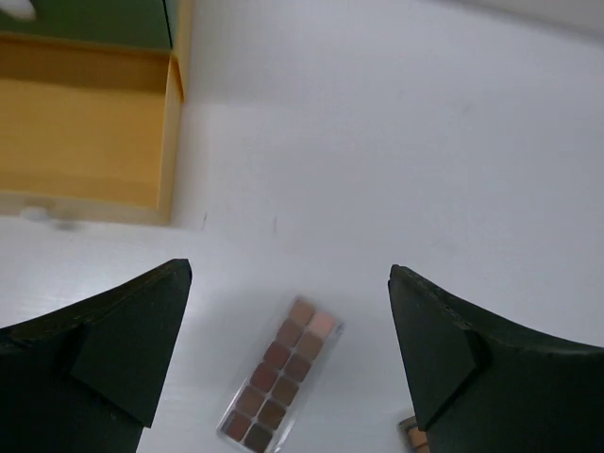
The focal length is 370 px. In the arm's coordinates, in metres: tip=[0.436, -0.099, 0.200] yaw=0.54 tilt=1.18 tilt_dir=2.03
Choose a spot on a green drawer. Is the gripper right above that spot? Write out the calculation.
Green drawer: at (123, 23)
Where the gripper would land: (251, 307)
Error right in the image ≈ -0.107 m
Error up in the image ≈ 0.183 m
Image right, in the arm's axes = (cos(yaw), sin(yaw)) = (cos(0.54), sin(0.54)) = (0.858, 0.514)
Image up, in the arm's axes = (-sin(yaw), cos(yaw)) = (-0.514, 0.858)
Move = error right × image right + error up × image up = -0.107 × (0.858, 0.514) + 0.183 × (-0.514, 0.858) = (-0.186, 0.102) m
New position = tip + move = (0.436, -0.099) + (-0.186, 0.102) = (0.250, 0.003) m
Length of the move = √((-0.186)² + 0.102²) = 0.212 m
Lined up (within 0.02 m)? 0.212 ≥ 0.02, so no
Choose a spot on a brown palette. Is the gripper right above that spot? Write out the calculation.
Brown palette: at (257, 414)
Where the gripper would land: (251, 307)
Error right in the image ≈ 0.008 m
Error up in the image ≈ -0.086 m
Image right, in the arm's axes = (cos(yaw), sin(yaw)) = (cos(0.54), sin(0.54)) = (0.858, 0.514)
Image up, in the arm's axes = (-sin(yaw), cos(yaw)) = (-0.514, 0.858)
Move = error right × image right + error up × image up = 0.008 × (0.858, 0.514) + (-0.086) × (-0.514, 0.858) = (0.051, -0.070) m
New position = tip + move = (0.436, -0.099) + (0.051, -0.070) = (0.487, -0.169) m
Length of the move = √(0.051² + (-0.070)²) = 0.087 m
Lined up (within 0.02 m)? 0.087 ≥ 0.02, so no
